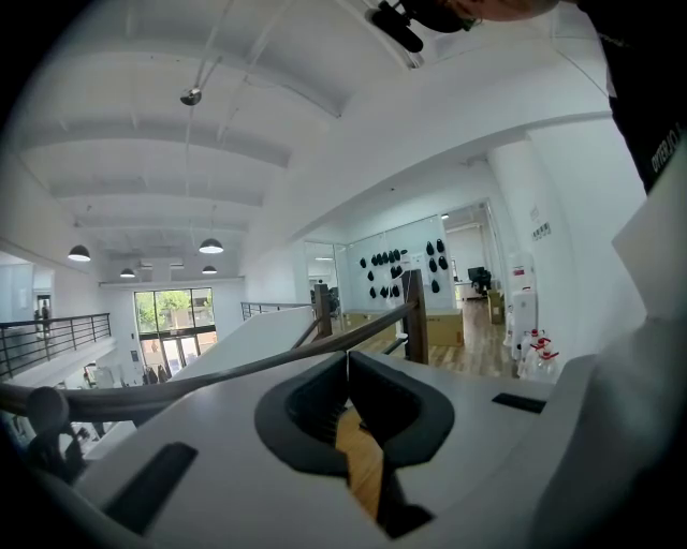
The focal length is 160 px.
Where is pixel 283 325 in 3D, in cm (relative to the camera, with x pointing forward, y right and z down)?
(189.8, -74.8, 65.0)

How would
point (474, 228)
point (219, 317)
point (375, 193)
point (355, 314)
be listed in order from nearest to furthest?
point (375, 193) < point (355, 314) < point (474, 228) < point (219, 317)

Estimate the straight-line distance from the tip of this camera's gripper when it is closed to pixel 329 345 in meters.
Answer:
0.556

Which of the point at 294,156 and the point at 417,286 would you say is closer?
the point at 417,286

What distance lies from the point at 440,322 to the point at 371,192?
2.241m

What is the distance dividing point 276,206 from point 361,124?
2.254 metres

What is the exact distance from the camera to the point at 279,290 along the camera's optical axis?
3612 mm

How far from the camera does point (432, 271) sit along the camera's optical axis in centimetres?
289.1

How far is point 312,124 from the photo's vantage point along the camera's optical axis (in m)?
2.002

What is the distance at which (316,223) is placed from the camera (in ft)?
7.394

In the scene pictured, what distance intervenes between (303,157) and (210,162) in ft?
5.890

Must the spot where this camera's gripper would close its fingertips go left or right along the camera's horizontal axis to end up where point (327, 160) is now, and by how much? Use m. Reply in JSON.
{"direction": "left", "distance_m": 0.224}

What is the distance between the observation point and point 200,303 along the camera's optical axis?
5.265 m

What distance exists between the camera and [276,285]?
3726 millimetres

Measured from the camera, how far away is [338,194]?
1.796 m

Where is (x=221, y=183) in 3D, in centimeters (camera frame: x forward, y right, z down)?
(278.6, -268.3, -197.3)

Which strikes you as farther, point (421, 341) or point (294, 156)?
point (294, 156)

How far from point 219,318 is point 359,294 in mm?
5685

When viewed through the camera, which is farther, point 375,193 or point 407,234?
point 407,234

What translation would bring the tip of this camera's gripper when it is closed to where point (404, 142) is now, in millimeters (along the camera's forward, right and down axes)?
(1080, 542, -1259)

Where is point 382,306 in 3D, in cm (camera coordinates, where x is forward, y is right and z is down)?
(368.6, 90.5, 76.8)

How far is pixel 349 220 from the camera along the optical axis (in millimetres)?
4113

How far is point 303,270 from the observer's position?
328.4 centimetres

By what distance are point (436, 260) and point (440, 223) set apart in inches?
27.72

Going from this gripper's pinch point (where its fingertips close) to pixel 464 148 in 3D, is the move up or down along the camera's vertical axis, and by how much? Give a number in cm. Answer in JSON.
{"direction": "up", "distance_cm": 103.8}

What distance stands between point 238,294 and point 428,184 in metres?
7.395

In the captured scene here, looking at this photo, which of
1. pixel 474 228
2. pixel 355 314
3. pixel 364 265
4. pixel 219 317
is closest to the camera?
pixel 355 314
